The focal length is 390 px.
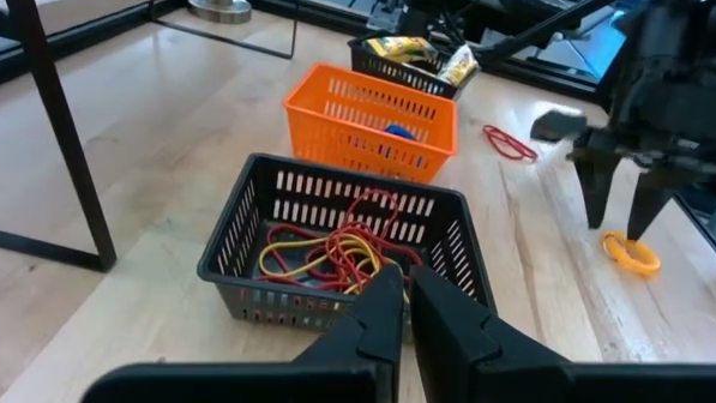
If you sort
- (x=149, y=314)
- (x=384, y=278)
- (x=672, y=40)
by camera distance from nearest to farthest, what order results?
(x=384, y=278) < (x=149, y=314) < (x=672, y=40)

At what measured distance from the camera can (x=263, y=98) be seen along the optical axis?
0.46 m

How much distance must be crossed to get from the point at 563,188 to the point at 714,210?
115.7 centimetres

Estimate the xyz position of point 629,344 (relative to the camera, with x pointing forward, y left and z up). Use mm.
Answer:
(284, -206, -109)

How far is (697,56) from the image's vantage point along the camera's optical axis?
305 mm

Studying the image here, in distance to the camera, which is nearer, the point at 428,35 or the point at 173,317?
the point at 173,317

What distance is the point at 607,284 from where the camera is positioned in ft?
1.09

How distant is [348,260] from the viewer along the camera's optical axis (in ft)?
0.89

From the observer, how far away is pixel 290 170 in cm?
28.1

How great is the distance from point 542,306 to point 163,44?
1.781 ft

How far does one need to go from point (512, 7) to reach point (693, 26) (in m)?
0.64

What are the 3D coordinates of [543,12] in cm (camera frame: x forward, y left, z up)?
(83.4, -40.3, 40.9)

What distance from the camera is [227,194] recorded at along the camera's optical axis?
0.33m

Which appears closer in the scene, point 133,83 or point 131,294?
point 131,294

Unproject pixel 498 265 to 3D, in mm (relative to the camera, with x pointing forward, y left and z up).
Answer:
(324, -119, -54)

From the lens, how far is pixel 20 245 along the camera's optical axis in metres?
0.25

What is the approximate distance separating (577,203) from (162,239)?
1.355 feet

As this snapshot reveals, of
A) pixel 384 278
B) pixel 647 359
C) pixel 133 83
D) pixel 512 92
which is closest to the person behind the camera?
pixel 384 278

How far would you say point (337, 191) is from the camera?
0.29m

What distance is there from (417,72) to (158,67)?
0.31 metres

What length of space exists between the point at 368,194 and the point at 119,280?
17.3 centimetres

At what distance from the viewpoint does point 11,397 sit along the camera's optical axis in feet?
0.61

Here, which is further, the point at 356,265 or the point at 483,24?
the point at 483,24
